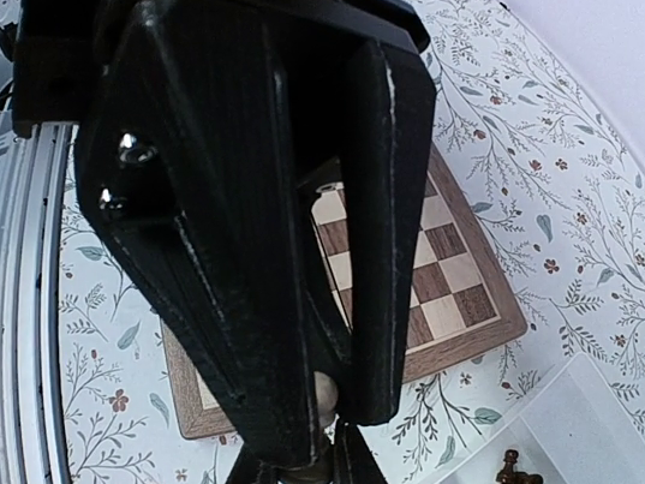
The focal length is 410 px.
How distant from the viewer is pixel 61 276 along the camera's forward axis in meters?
0.34

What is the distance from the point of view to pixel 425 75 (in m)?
0.08

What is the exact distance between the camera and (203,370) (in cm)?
7.5

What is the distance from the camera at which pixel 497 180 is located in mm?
407

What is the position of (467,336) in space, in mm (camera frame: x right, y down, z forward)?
(115, 75, 303)

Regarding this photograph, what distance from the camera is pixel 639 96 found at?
418mm

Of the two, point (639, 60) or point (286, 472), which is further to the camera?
point (639, 60)

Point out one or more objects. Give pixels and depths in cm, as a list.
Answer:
- board [454,294]: 32.0 cm

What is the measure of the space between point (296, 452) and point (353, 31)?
0.256 feet

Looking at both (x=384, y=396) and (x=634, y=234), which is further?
(x=634, y=234)

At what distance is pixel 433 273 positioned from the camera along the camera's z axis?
32.9cm

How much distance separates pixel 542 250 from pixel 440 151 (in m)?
0.15

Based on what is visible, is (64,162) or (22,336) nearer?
(22,336)

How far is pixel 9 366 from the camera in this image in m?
0.29

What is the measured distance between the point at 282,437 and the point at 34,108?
0.292ft

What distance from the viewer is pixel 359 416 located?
3.27 inches

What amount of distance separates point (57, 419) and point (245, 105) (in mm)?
359

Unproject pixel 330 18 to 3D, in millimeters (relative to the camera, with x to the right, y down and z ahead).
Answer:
(2, -41, 67)
